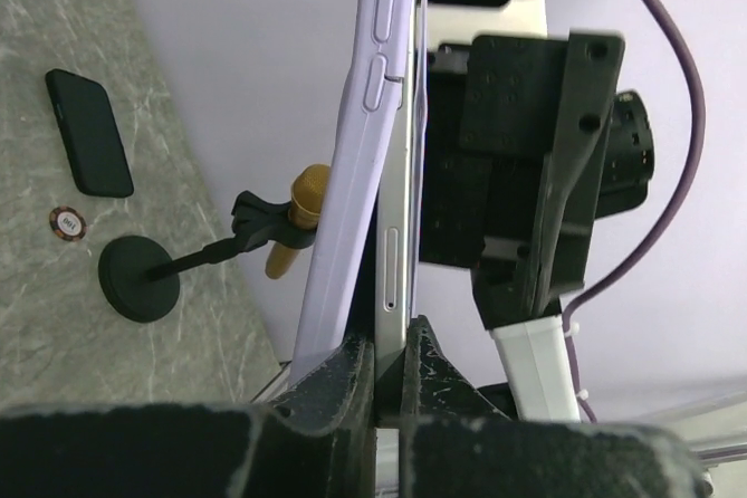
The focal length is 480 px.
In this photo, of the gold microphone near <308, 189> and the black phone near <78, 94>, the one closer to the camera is the gold microphone.
